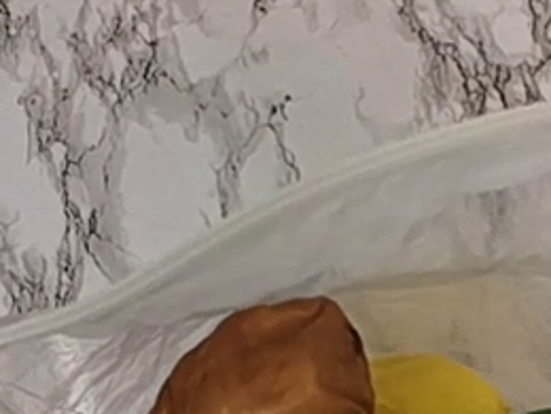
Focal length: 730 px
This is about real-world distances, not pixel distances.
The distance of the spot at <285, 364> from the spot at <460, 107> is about 0.235 meters.
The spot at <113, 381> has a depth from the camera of 0.334 meters.
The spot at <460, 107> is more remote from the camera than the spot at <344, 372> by 0.195 meters.
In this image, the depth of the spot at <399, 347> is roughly 0.327 meters.
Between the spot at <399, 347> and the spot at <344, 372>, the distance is 0.154 meters.
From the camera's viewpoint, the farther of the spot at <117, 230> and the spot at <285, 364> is the spot at <117, 230>.
